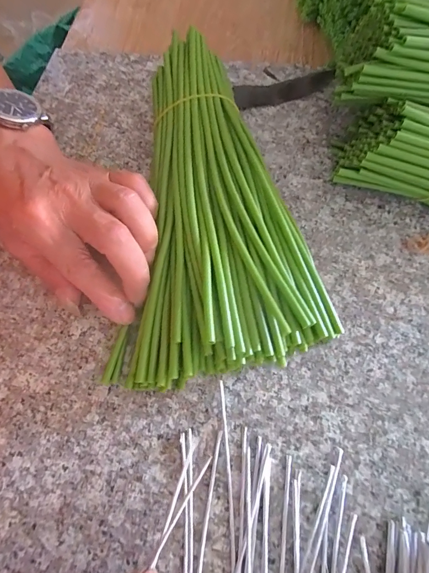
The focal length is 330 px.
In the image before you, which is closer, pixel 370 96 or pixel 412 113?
pixel 412 113

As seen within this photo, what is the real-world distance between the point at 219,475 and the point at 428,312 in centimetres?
17.8

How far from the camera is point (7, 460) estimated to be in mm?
204

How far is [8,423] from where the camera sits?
0.694 ft

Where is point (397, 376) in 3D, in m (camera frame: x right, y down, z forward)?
(0.119, 0.059, 0.214)

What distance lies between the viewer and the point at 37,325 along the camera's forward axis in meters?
0.237

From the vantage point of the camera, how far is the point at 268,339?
19.8 cm

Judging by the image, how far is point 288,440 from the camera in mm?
202

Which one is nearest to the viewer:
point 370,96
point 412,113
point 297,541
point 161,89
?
point 297,541

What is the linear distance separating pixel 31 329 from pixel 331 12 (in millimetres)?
409

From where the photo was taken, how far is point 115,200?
20.5 cm

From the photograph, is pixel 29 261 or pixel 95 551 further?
pixel 29 261

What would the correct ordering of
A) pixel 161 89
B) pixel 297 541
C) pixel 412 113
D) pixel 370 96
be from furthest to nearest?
pixel 161 89, pixel 370 96, pixel 412 113, pixel 297 541

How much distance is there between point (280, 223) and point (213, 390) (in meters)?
0.120

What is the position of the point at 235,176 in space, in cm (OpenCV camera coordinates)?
(1.5, -7.7, 23.0)

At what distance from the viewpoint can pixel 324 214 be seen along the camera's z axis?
10.38 inches

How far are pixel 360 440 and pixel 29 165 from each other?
282mm

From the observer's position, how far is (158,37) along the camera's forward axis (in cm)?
37.6

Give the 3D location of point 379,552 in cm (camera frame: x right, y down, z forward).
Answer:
(9.0, 14.5, 17.9)

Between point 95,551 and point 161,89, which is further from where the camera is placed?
point 161,89

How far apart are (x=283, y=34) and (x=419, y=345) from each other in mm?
363

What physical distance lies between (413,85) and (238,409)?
252 millimetres

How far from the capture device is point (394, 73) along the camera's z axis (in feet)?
0.734
